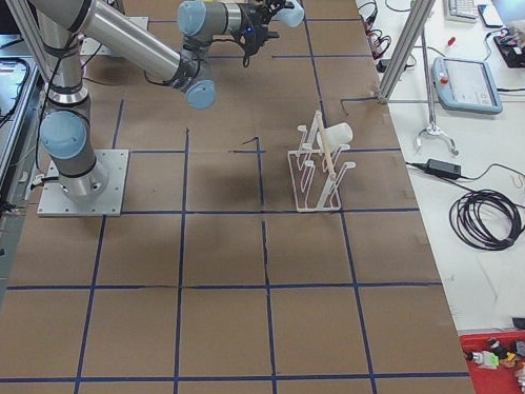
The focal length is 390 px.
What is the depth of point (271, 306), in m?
1.03
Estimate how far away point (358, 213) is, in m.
1.17
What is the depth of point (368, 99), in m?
1.40
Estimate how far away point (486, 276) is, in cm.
114.4
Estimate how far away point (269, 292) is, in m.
1.05
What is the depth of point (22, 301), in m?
1.04
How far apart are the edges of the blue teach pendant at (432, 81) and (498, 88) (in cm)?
24.7
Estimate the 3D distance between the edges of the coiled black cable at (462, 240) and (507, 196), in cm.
23.5
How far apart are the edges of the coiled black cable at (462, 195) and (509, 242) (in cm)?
19.4
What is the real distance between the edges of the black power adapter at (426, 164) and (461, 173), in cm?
11.4
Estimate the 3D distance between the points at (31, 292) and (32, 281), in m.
0.03
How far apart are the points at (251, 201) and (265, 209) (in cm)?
4.9
